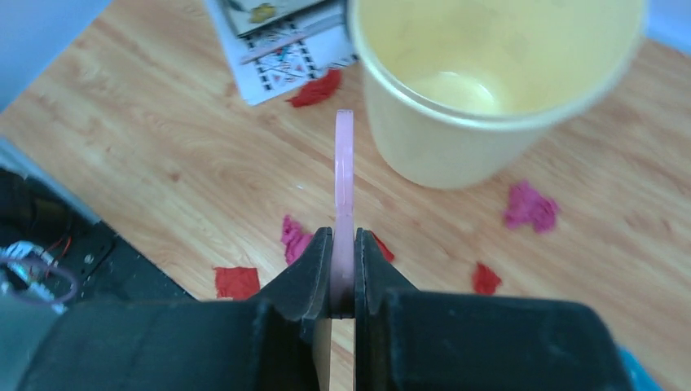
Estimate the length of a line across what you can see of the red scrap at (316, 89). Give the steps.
True size ≈ 9.1 cm
Edge pixels: (292, 106), (340, 75)
Apparent size = √((340 - 292)² + (106 - 75)²) = 57 px
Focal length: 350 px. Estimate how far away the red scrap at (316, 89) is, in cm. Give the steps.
Depth = focal length × true size / apparent size = 350 × 9.1 / 57 = 55.9 cm
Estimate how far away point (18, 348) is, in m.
0.48
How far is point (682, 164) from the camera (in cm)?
47.1
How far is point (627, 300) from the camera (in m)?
0.43
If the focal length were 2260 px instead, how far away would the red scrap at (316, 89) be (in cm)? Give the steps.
Depth = focal length × true size / apparent size = 2260 × 9.1 / 57 = 360.8 cm
